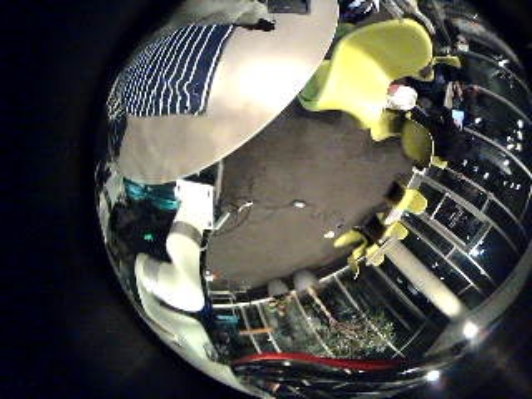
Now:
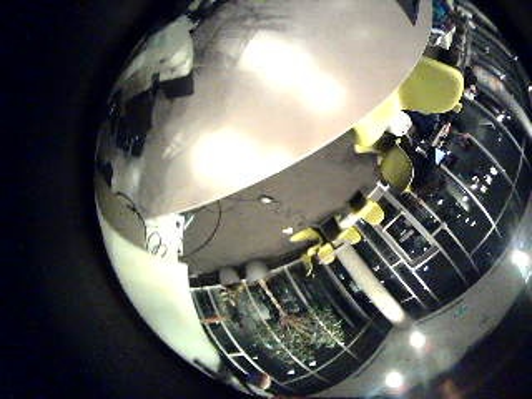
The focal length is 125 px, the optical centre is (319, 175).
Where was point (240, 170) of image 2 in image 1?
[234, 134]
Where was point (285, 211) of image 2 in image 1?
[322, 215]
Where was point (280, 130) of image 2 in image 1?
[248, 110]
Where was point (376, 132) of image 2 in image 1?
[374, 109]
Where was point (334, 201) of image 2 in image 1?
[372, 198]
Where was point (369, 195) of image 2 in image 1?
[408, 184]
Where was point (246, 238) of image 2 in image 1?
[290, 246]
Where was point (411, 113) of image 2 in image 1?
[414, 85]
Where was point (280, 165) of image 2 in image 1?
[255, 129]
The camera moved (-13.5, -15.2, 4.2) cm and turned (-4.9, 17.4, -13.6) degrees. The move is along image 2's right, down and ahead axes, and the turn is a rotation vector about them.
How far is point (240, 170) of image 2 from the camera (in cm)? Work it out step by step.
Same point in image 1: (234, 134)
Lens distortion: too large to triangulate
Depth by eye ≈ 12.3 cm
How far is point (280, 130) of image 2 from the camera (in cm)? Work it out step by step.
Same point in image 1: (248, 110)
Lens distortion: too large to triangulate
Depth by eye ≈ 12.4 cm
